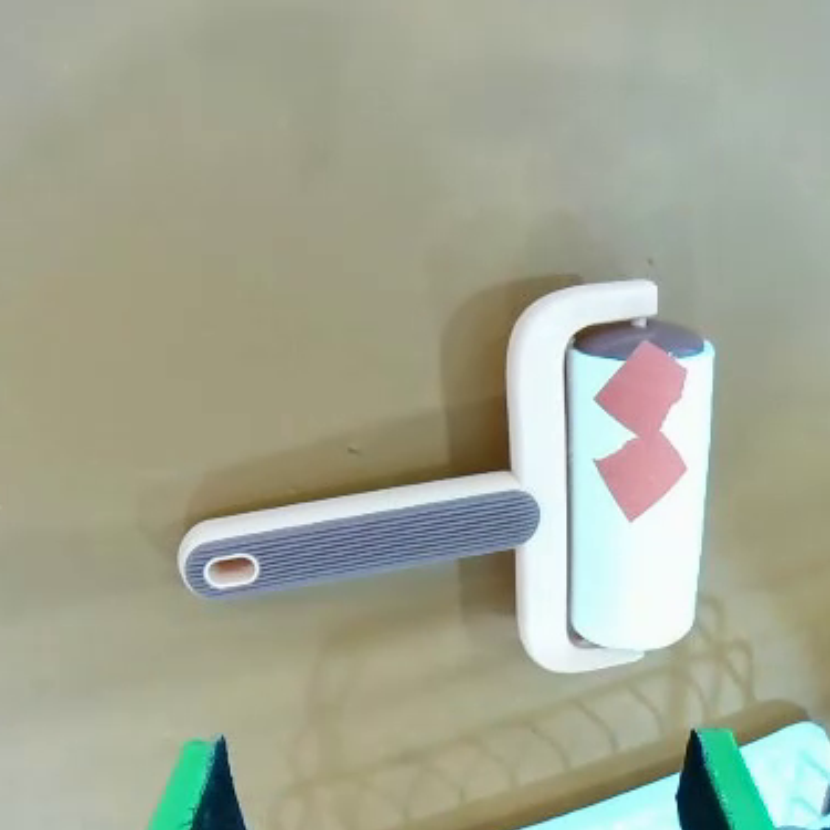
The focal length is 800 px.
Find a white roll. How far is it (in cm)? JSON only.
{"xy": [638, 377], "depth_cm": 21.9}
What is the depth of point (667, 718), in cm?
34.6
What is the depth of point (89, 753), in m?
0.263
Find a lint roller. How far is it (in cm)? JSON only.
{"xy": [594, 507], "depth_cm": 24.2}
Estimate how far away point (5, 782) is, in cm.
25.6
